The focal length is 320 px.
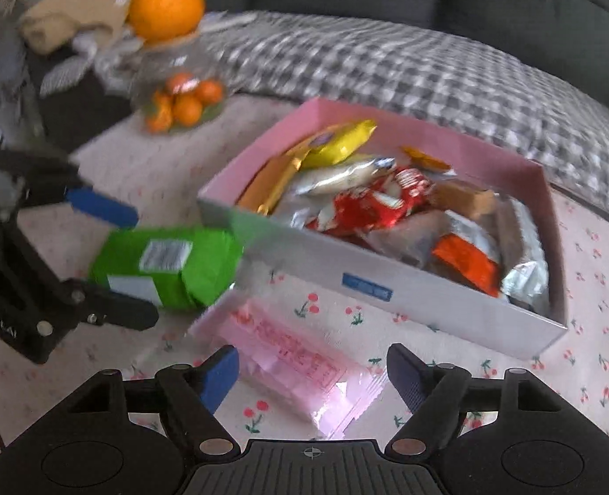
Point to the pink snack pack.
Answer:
(300, 363)

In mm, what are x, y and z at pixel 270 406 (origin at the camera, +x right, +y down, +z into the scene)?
(-19, 85, 161)

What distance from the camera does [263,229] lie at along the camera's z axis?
19.8 centimetres

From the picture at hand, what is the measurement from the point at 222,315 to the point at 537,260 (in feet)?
0.638

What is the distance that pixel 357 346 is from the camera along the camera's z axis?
185 mm

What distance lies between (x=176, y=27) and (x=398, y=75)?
26.8 cm

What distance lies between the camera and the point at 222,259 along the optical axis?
0.660 feet

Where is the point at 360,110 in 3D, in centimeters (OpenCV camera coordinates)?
(5.6, -14.0, 31.2)

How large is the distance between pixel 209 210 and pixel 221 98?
0.253 meters

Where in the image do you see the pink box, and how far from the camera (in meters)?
(405,289), 0.178 meters

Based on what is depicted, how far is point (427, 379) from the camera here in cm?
9.0

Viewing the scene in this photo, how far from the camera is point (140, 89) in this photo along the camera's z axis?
0.354 metres

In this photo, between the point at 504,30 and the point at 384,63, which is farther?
the point at 504,30

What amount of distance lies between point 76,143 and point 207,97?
665 mm

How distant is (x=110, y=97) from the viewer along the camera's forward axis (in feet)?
1.957

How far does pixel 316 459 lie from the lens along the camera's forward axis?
2.04 inches

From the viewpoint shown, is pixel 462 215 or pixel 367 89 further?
pixel 367 89

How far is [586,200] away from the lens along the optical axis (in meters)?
0.262

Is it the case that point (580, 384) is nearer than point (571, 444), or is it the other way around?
point (571, 444)
